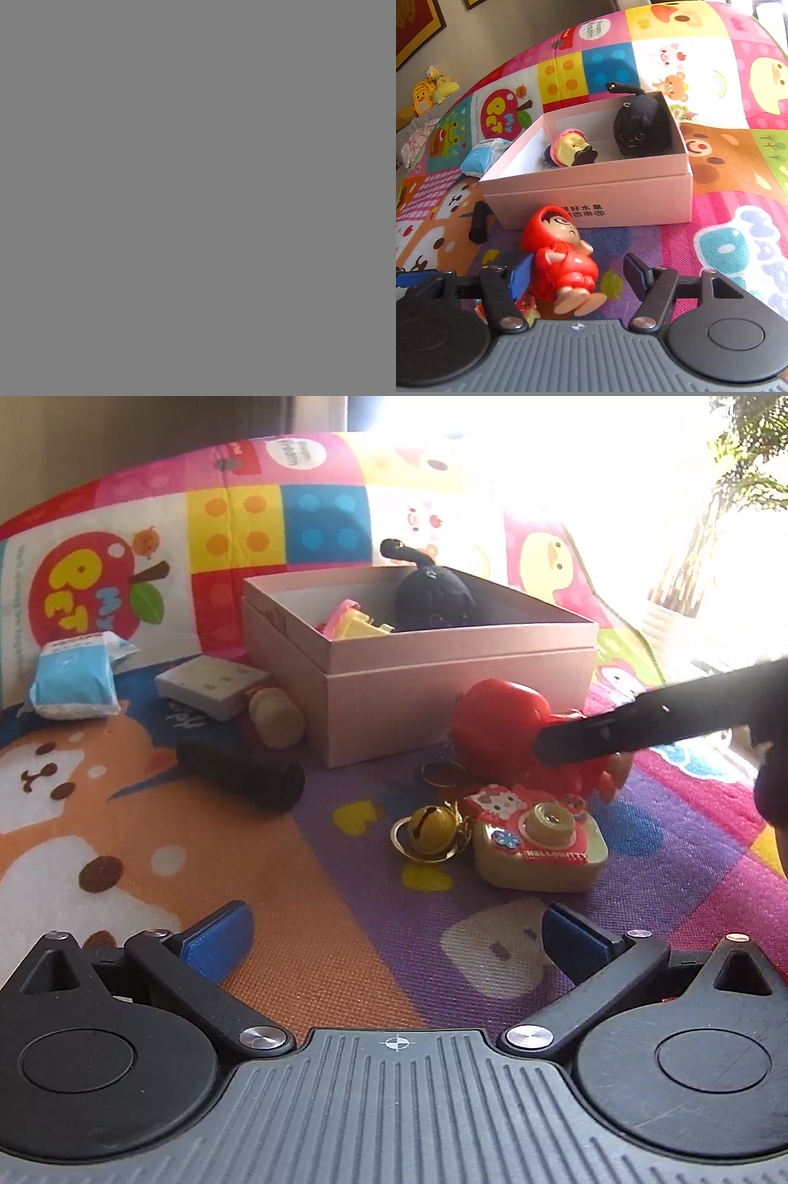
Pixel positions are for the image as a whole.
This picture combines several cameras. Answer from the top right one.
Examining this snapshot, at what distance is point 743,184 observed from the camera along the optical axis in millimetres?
213

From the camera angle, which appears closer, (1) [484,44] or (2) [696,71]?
(2) [696,71]

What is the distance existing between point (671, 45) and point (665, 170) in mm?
327

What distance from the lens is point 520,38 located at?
1.022 metres

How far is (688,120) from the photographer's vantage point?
1.230ft

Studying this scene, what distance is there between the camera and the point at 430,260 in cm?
23.9

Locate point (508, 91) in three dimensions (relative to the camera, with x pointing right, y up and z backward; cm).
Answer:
(-18.2, 23.6, -43.6)

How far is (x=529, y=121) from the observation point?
0.443m

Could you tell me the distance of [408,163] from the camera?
96.2 cm

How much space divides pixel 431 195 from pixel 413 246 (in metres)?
0.170

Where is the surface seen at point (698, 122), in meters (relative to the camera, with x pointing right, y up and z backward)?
(0.202, 0.139, -0.373)

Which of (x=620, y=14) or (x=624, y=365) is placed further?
(x=620, y=14)

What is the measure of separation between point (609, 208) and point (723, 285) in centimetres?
12.7

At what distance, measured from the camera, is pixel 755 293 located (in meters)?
0.116

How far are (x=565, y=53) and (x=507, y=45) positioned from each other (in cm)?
99.6

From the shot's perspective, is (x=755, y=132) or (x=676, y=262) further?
(x=755, y=132)

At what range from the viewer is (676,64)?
0.343 meters
